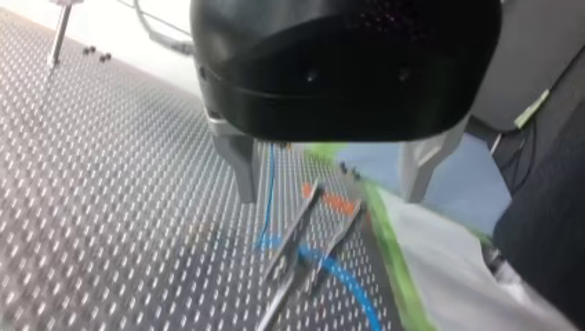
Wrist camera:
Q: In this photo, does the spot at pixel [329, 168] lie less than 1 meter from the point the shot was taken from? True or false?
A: True.
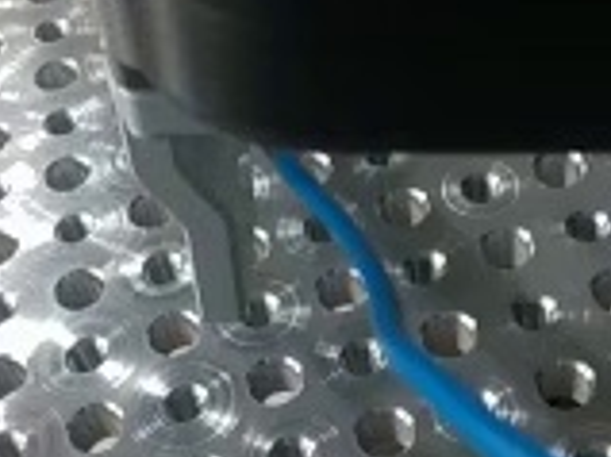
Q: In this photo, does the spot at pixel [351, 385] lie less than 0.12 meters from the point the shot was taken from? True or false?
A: False.
